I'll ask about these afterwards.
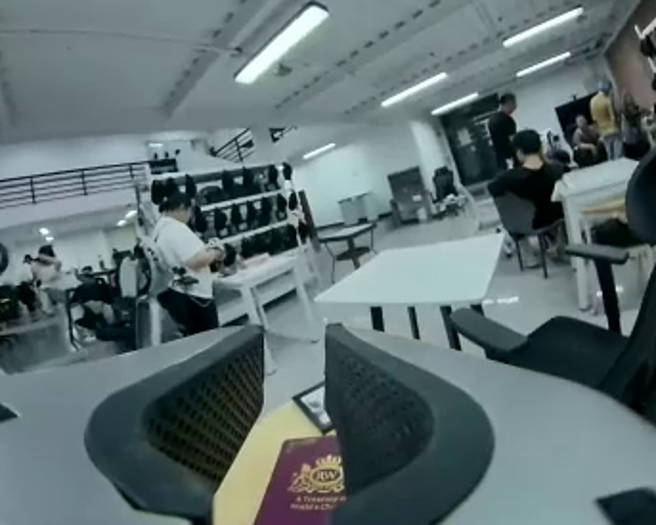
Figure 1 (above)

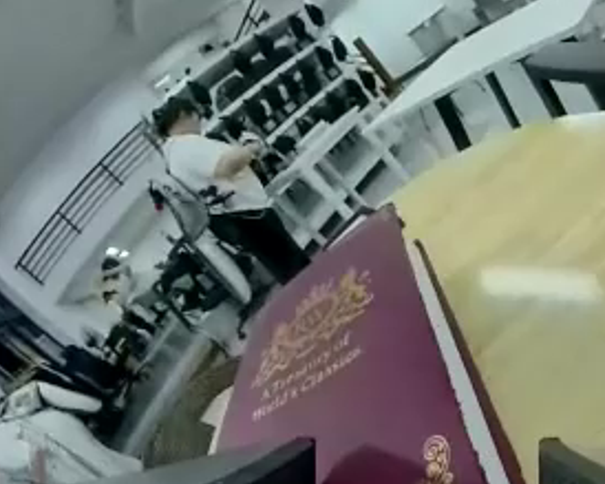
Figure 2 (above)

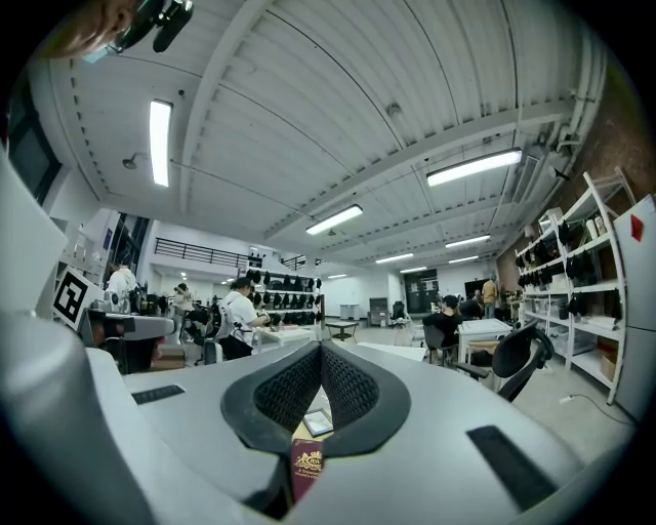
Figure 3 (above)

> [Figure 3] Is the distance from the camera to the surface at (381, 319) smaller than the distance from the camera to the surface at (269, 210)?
nope
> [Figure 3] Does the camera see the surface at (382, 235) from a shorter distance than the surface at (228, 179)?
nope
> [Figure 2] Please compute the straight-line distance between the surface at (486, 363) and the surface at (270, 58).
~3.54 metres
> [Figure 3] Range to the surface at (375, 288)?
About 4.94 metres from the camera.
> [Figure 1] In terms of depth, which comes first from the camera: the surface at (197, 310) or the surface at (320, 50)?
Looks like the surface at (197, 310).
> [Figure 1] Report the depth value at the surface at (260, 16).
I'd estimate 1.69 metres.
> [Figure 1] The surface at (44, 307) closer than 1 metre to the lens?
nope
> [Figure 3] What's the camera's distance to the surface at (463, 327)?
Maybe 1.57 metres.
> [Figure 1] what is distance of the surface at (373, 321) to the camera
Close to 1.33 metres.
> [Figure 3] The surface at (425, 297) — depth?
Approximately 4.73 metres.
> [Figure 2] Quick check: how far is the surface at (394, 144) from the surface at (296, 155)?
My estimate is 1.74 metres.
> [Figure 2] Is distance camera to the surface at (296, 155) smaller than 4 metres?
yep
